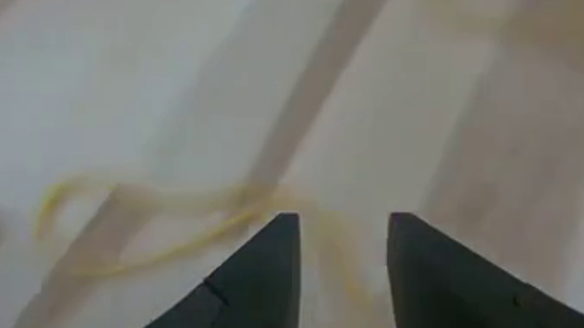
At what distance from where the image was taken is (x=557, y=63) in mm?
206

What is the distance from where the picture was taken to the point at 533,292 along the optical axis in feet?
0.240

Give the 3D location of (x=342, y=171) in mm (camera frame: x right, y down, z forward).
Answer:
(16, 2, 182)

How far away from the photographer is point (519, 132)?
0.193 meters

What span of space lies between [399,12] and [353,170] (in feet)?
0.227

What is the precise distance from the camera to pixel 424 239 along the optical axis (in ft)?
0.303

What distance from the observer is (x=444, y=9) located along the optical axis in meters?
0.213

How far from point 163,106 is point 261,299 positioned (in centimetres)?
12.9

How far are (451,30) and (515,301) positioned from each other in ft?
0.516

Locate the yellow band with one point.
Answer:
(152, 218)

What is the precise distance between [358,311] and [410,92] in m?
0.078

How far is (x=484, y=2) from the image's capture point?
216 mm

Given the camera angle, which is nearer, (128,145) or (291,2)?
(128,145)

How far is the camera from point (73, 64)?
192 mm

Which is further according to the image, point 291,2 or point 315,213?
point 291,2

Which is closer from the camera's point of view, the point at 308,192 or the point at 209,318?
the point at 209,318

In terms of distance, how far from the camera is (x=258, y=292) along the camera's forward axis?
7.2cm

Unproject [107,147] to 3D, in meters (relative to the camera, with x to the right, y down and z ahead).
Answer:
(-0.059, -0.005, 0.181)
